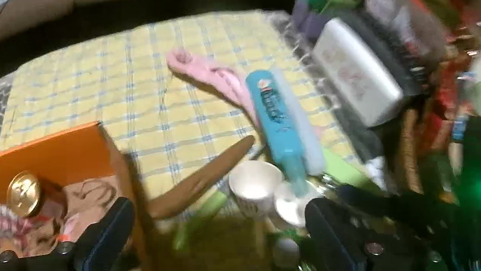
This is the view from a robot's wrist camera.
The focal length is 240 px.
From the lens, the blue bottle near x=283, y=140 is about 23.4 centimeters away.
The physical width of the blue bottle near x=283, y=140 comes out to 3.4 centimeters.
